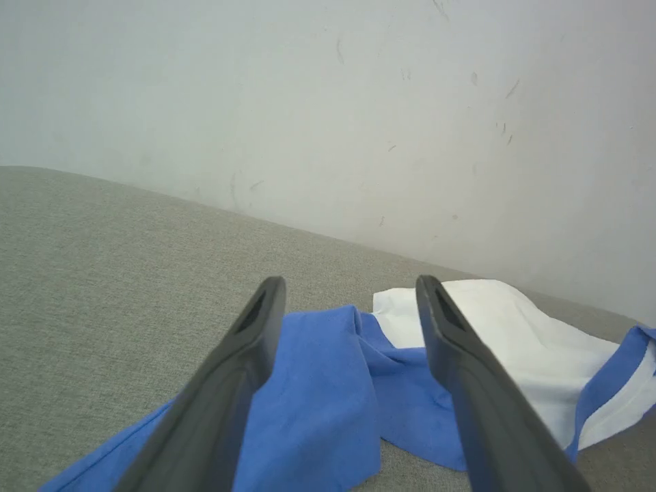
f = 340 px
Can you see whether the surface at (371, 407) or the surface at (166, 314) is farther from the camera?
surface at (166, 314)
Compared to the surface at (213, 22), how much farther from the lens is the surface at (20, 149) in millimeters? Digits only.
108
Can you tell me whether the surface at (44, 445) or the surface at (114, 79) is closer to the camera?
surface at (44, 445)
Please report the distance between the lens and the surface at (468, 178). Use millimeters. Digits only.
557
